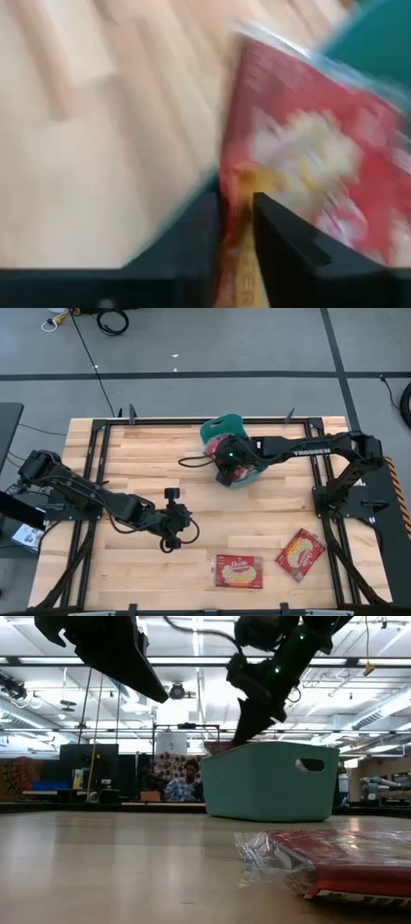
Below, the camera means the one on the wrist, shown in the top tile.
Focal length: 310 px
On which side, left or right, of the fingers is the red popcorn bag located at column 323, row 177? I'm going with right.
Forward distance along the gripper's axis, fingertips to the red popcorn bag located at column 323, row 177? That'd be 1.3 cm.
